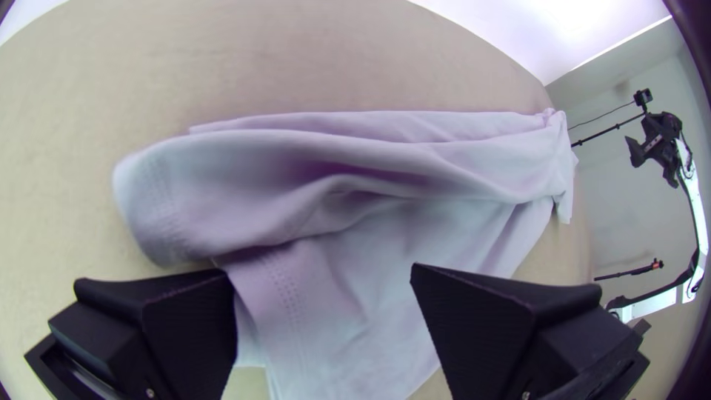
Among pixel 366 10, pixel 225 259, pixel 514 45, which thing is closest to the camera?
pixel 225 259

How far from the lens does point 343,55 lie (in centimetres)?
15.9

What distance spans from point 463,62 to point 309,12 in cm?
19.5

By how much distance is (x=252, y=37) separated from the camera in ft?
0.43

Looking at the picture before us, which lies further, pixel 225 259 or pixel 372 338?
pixel 372 338

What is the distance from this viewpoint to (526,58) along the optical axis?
47.2cm

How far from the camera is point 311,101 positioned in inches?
5.49

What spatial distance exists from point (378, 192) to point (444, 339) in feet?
0.26

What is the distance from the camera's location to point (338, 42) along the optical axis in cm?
16.1

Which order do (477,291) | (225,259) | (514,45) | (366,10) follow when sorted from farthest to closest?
(514,45) → (366,10) → (225,259) → (477,291)

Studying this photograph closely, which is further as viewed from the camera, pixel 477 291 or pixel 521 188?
pixel 521 188

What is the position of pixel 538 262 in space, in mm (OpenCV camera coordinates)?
(238, 71, 232)

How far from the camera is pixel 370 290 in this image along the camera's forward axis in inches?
4.82

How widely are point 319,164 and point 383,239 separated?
0.168 feet

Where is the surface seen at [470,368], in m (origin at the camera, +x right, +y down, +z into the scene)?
(0.040, 0.051, 0.058)

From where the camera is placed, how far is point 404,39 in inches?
7.88

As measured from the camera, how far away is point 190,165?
0.09 meters

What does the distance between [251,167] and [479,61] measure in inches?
13.48

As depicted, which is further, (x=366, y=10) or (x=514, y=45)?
(x=514, y=45)

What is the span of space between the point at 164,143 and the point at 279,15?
12.7 centimetres

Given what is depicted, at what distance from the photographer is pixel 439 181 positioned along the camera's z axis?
14.2cm

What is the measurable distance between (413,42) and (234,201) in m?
0.22

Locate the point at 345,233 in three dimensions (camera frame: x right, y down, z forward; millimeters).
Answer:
(3, 15, 123)
